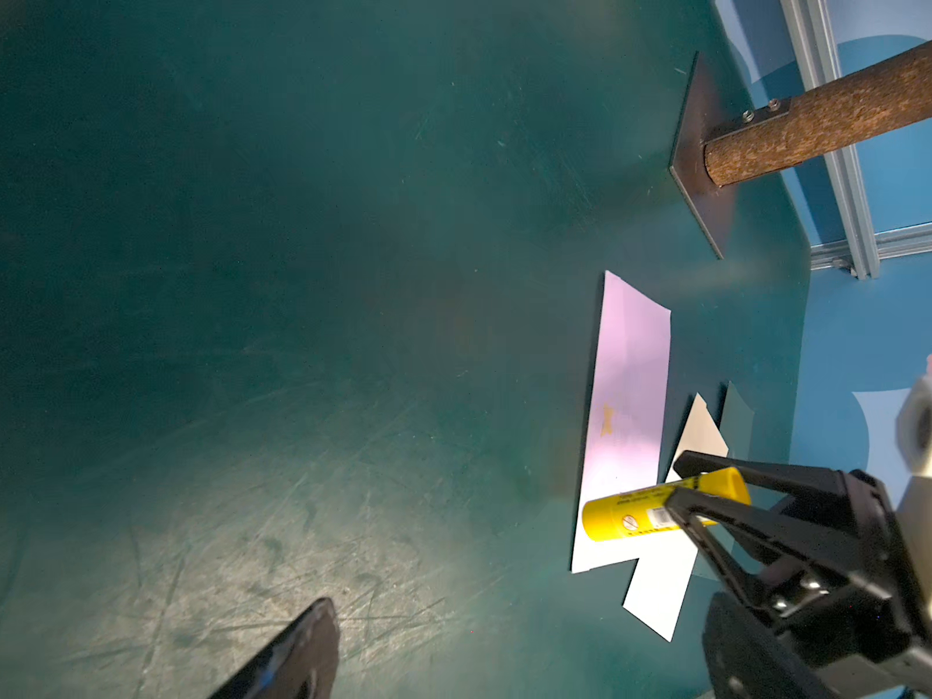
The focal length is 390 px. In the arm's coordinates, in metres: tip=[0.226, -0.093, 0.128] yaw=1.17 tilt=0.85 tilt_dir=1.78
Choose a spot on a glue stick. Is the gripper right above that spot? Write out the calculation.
Glue stick: at (632, 514)
Where the gripper would land: (349, 485)
Gap right in the picture ≈ 0.139 m
Gap up in the picture ≈ -0.030 m
Picture right, in the arm's axes = (cos(yaw), sin(yaw)) = (cos(1.17), sin(1.17)) = (0.390, 0.921)
Picture up, in the arm's axes = (-sin(yaw), cos(yaw)) = (-0.921, 0.390)
Move = gap right * picture right + gap up * picture up = 0.139 * (0.390, 0.921) + (-0.030) * (-0.921, 0.390) = (0.082, 0.116) m
New position = tip + move = (0.226, -0.093) + (0.082, 0.116) = (0.308, 0.023) m
Length of the move = sqrt(0.082^2 + 0.116^2) = 0.142 m
Lined up (within 0.02 m)? 0.142 >= 0.02, so no
